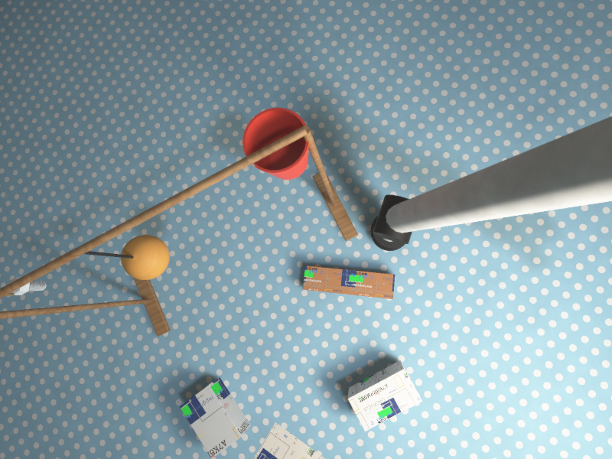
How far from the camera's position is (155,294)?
0.90 meters

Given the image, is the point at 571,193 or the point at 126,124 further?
the point at 126,124

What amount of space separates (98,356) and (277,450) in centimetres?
45.5

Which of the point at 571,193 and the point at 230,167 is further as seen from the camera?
the point at 230,167

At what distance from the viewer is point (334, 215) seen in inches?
33.63

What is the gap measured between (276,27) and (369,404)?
850 mm

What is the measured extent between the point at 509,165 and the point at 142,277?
1.594ft

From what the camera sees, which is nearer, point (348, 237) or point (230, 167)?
point (230, 167)

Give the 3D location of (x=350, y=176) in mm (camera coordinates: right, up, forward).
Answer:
(98, 117, 872)

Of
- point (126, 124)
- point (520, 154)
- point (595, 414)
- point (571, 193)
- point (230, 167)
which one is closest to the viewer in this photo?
point (571, 193)

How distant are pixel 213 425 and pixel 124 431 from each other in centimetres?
24.2

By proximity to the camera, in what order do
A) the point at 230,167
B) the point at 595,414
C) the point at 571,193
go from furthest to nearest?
1. the point at 595,414
2. the point at 230,167
3. the point at 571,193

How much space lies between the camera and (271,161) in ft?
1.74

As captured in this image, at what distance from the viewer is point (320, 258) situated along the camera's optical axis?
33.81 inches

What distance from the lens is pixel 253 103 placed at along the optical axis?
3.040ft

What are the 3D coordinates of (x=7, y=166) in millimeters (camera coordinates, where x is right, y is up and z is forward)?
(-754, 159, 1002)

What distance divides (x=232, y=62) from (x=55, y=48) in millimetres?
482

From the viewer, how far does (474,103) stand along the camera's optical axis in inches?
33.57

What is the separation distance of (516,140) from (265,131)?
59.9cm

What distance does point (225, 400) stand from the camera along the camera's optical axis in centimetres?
81.2

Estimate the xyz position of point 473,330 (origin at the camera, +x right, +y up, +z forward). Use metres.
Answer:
(0.335, -0.202, 0.797)

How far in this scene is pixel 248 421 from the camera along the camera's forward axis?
2.741 feet

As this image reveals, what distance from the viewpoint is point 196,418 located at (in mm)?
792
